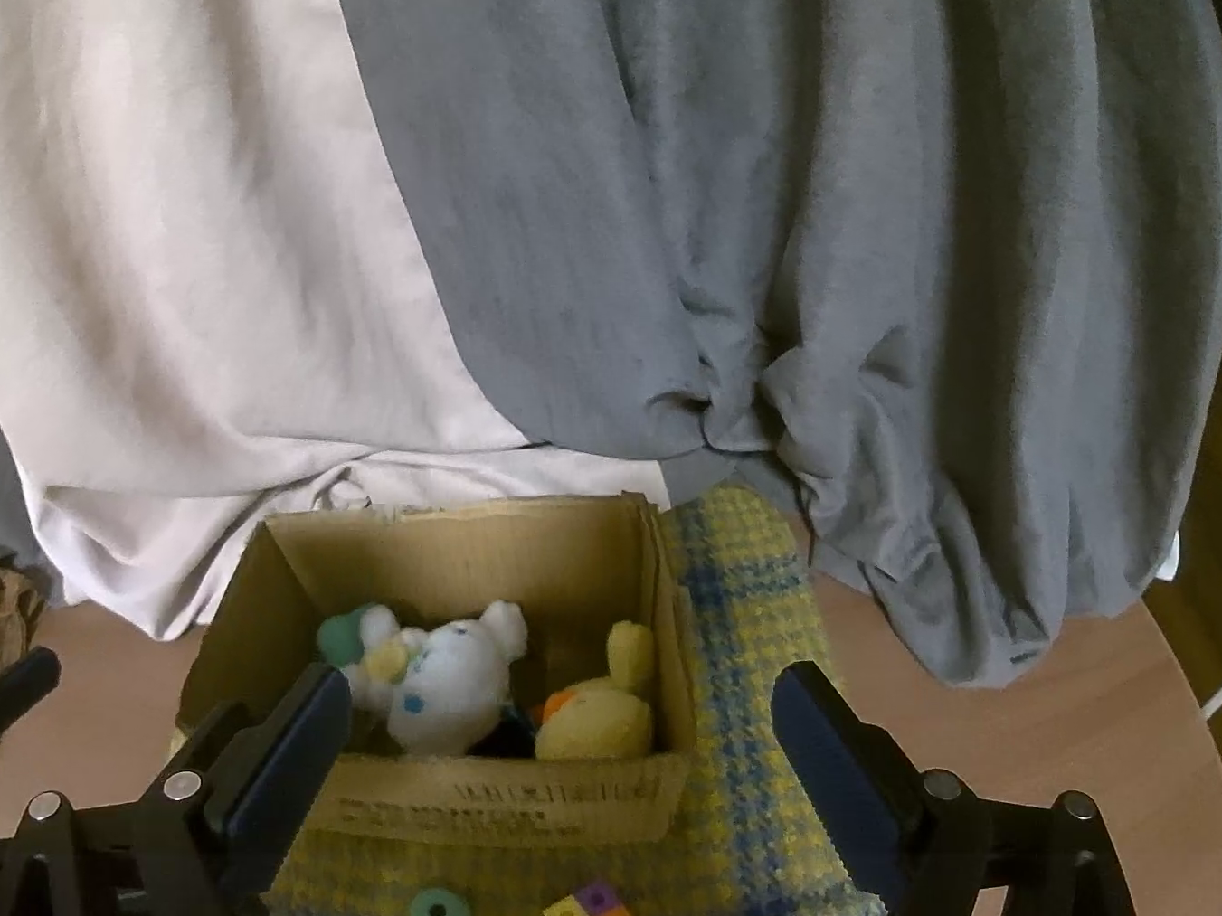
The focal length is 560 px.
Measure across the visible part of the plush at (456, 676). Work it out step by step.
Actual size ≈ 5.4 cm
Endpoints: (415, 652), (504, 704)
Size in pixels = √((504 − 415)² + (704 − 652)²) = 103 px
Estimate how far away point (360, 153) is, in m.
0.317
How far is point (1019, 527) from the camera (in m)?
0.286
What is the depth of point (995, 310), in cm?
27.8
